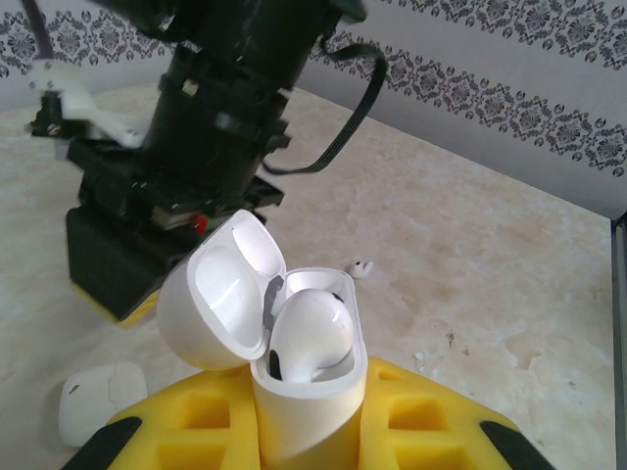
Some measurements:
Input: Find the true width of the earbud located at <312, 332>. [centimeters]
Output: 1.5 centimeters
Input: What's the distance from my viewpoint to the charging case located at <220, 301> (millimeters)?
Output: 68 millimeters
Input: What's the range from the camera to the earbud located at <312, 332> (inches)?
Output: 2.6 inches
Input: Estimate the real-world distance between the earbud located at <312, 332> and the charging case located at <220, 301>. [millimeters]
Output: 17 millimeters
